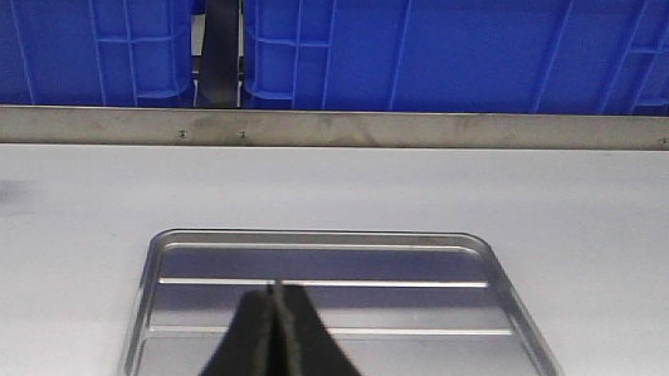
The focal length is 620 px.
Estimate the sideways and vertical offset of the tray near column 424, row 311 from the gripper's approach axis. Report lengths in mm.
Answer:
Go 95 millimetres right and 149 millimetres down.
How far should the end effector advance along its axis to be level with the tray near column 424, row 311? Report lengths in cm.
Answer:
23.2 centimetres more.
